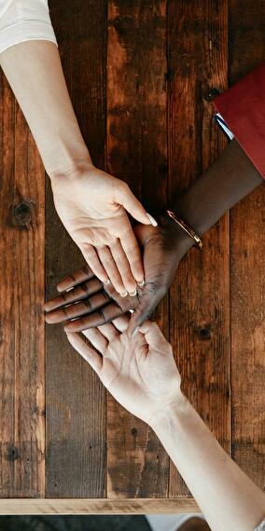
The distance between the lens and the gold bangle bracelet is 97 centimetres.
